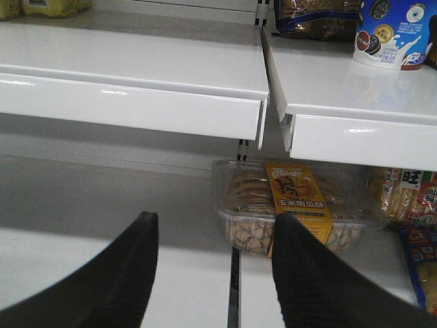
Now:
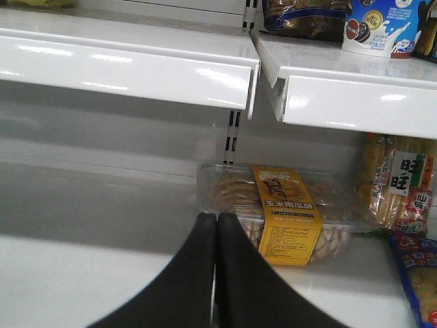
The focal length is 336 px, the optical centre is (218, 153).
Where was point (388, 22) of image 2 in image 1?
[398, 36]
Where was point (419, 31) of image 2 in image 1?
[430, 43]
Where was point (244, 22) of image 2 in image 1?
[256, 19]
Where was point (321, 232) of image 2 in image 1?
[331, 230]
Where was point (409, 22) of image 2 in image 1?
[420, 36]
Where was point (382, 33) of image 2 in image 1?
[392, 47]
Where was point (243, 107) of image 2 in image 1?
[253, 139]
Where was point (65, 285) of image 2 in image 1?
hidden
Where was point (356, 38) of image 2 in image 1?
[366, 50]
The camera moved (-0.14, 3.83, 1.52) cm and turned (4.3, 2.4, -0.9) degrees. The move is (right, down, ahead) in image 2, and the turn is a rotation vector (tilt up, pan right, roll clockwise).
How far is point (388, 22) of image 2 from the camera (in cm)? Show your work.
Match in image 1: (398, 36)
Lens distortion: small
Without the rotation = (398, 36) rotated by (-4.3, -2.4, 0.9) degrees = (378, 68)
Parallax in y = 68 - 22 = 46 px
Pixels from centre = 68 - 153 = -85 px
Depth = (focal length * move down - pixels from centre * move ahead) / parallax = (336 * 3.83 - (-85) * 1.52) / 46 = (1286.88 - (-129.2)) / 46 = 1416.08 / 46 = 30.8 cm
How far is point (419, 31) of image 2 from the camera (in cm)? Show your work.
Match in image 1: (430, 43)
Lens distortion: small
Without the rotation = (430, 43) rotated by (-4.3, -2.4, 0.9) degrees = (408, 76)
Parallax in y = 76 - 31 = 45 px
Pixels from centre = 76 - 153 = -77 px
Depth = (focal length * move down - pixels from centre * move ahead) / parallax = (336 * 3.83 - (-77) * 1.52) / 45 = (1286.88 - (-117.04)) / 45 = 1403.92 / 45 = 31.2 cm
